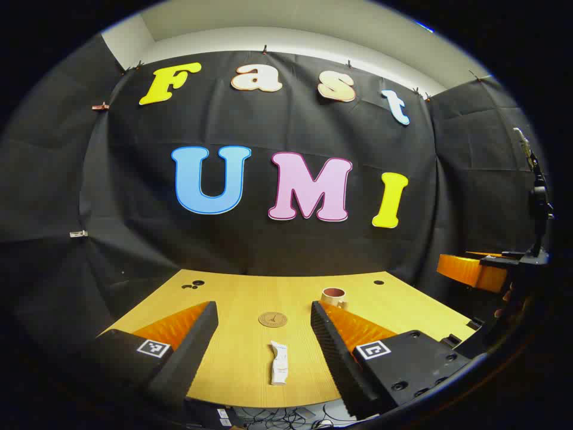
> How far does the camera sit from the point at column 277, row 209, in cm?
79.4cm.
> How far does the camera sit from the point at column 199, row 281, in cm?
70.4cm.
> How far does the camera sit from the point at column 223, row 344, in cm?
36.1cm.
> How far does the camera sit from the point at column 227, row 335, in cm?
40.1cm.
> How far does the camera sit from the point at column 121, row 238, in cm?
62.0cm.
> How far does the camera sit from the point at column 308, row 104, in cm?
73.6cm.
